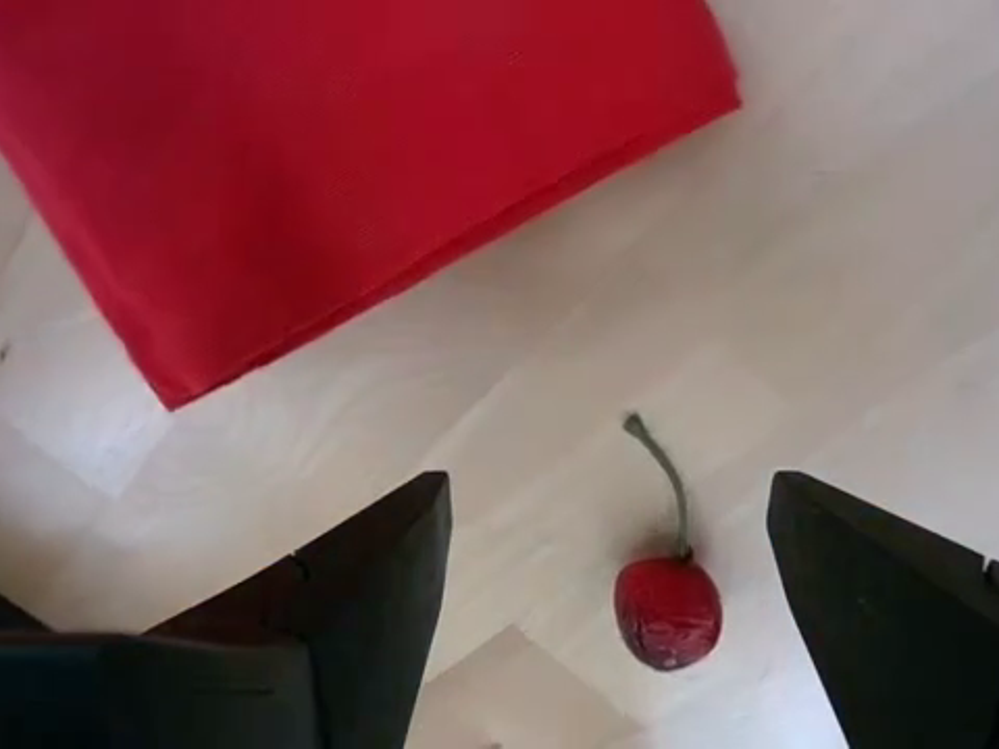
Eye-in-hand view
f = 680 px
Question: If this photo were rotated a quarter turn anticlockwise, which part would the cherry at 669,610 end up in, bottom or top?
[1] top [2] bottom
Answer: 1

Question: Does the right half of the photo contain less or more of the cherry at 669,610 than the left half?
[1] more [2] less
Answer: 1

